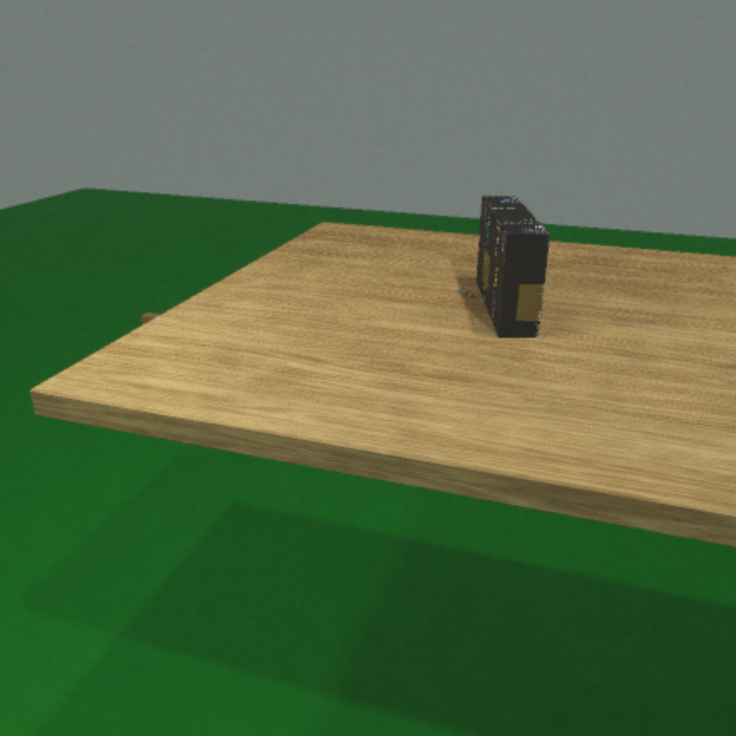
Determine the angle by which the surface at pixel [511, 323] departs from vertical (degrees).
about 0 degrees
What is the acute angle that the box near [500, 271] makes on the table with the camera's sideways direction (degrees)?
about 89 degrees
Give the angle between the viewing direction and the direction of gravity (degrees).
about 65 degrees
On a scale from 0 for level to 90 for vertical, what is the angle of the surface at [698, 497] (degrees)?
about 1 degree
